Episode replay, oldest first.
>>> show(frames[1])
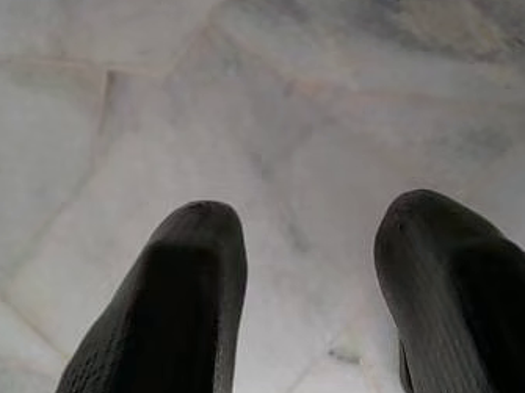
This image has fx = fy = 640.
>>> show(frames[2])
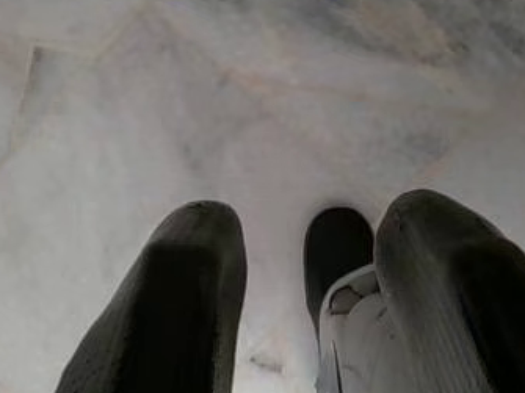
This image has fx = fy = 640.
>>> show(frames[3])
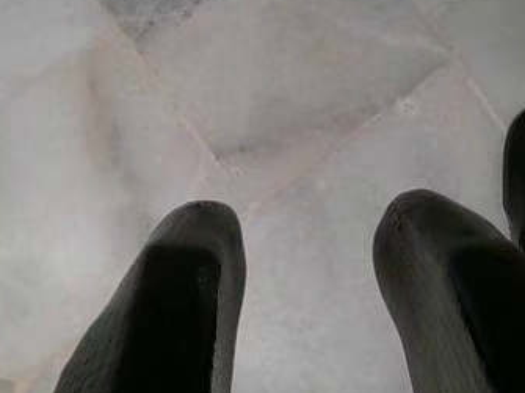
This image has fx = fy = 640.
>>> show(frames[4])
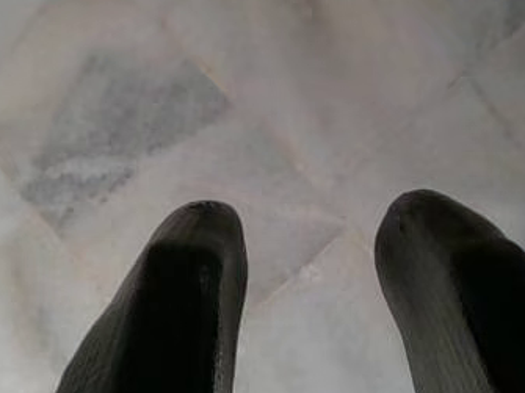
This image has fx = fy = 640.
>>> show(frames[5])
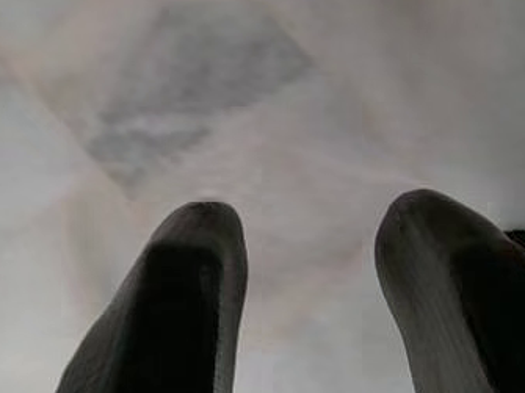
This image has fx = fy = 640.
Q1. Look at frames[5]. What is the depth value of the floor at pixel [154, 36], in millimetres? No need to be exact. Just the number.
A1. 734

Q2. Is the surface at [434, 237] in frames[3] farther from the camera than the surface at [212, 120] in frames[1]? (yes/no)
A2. no

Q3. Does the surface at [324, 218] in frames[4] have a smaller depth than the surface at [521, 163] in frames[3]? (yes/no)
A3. no

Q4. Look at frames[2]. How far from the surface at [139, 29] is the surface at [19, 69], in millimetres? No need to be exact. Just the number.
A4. 137

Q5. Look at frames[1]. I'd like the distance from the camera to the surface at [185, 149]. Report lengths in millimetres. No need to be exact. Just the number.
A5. 699

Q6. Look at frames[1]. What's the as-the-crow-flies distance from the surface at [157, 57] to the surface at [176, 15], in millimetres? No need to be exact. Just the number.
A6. 52

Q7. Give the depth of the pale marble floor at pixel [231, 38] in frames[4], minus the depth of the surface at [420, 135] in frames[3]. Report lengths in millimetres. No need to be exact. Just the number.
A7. 104

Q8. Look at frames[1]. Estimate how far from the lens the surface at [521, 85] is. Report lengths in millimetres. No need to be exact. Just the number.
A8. 645

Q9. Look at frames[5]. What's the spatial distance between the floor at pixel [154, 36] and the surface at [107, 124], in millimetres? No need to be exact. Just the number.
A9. 117

